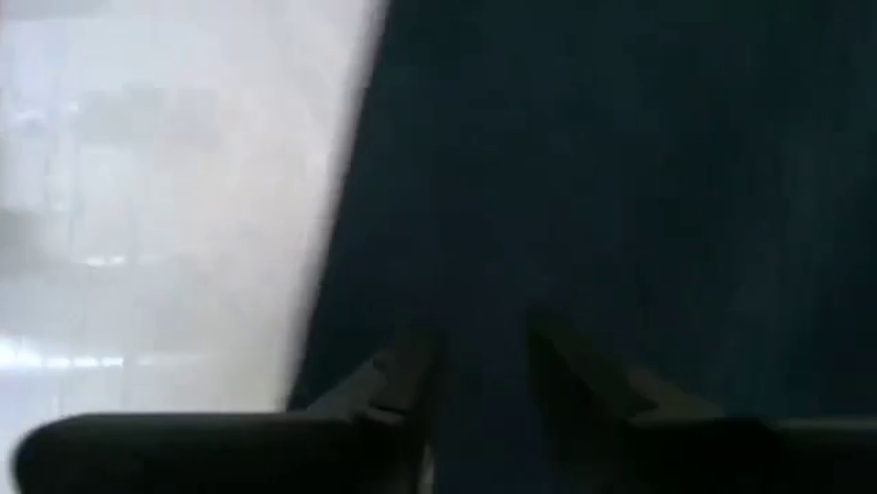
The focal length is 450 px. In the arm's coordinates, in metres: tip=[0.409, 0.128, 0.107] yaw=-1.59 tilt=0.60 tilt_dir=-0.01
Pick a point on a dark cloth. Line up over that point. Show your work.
Dark cloth: at (618, 163)
Going straight down, the gripper lands at: (469, 340)
Gap right in the picture ≈ 0.075 m
Gap up in the picture ≈ 0.085 m
Picture right, in the arm's axes = (cos(yaw), sin(yaw)) = (cos(-1.59), sin(-1.59)) = (-0.019, -1.000)
Picture up, in the arm's axes = (-sin(yaw), cos(yaw)) = (1.000, -0.019)
Move = gap right * picture right + gap up * picture up = 0.075 * (-0.019, -1.000) + 0.085 * (1.000, -0.019) = (0.084, -0.077) m
Goal = tip + move = (0.409, 0.128) + (0.084, -0.077) = (0.493, 0.051) m
Distance to move = sqrt(0.084^2 + (-0.077)^2) = 0.114 m
Lined up to begin with (within 0.02 m)? 0.114 >= 0.02, so no
